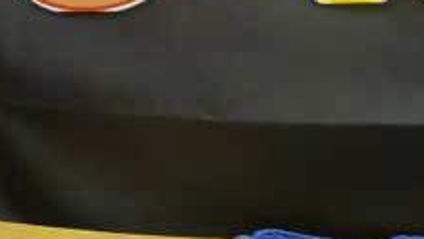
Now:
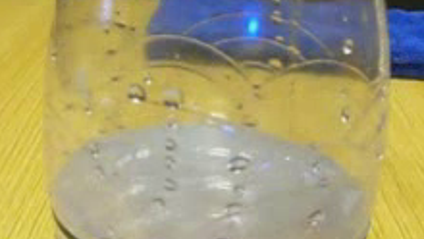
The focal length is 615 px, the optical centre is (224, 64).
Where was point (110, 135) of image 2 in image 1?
out of view
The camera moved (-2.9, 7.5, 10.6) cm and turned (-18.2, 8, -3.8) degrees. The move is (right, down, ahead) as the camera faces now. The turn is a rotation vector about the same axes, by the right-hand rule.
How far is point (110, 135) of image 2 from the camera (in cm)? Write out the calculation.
In image 1: out of view, so can't triangulate
Depth by eye ~ 9.0 cm
